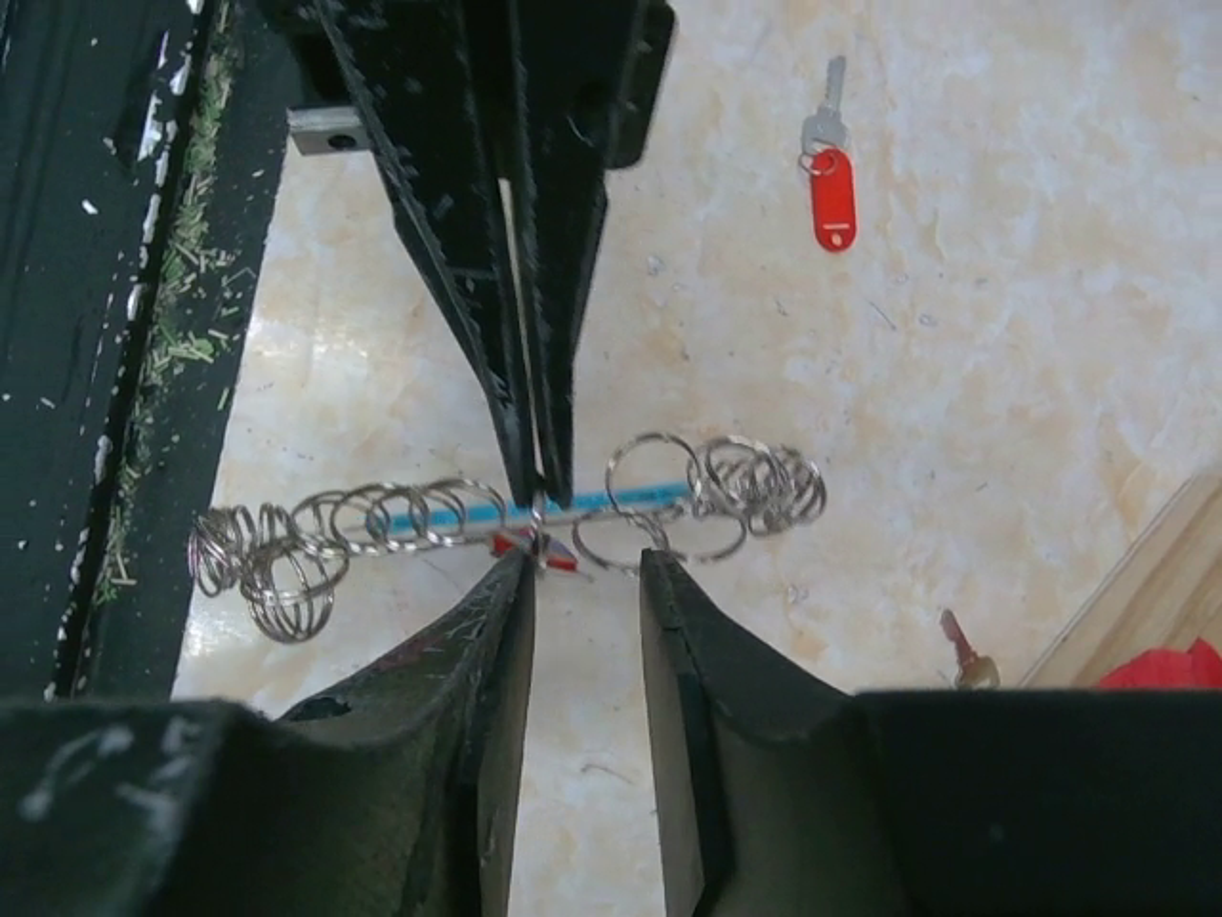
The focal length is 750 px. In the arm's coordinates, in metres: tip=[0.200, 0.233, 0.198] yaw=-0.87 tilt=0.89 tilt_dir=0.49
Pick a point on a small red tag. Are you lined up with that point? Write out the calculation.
Small red tag: pixel (556, 560)
Where the gripper would land if lowered straight down: (493, 507)
Gap right in the image: about 0.028 m
Gap up in the image: about -0.025 m
Image right, in the arm's axes = (cos(yaw), sin(yaw)) = (cos(-0.87), sin(-0.87)) = (0.645, -0.764)
Image up, in the arm's axes = (-sin(yaw), cos(yaw)) = (0.764, 0.645)
Move = gap right * image right + gap up * image up = 0.028 * (0.645, -0.764) + (-0.025) * (0.764, 0.645) = (-0.001, -0.038) m
New position = tip + move = (0.200, 0.233) + (-0.001, -0.038) = (0.199, 0.195) m
Length of the move = sqrt((-0.001)^2 + (-0.038)^2) = 0.038 m
Lined up (within 0.02 m)? 0.038 >= 0.02, so no
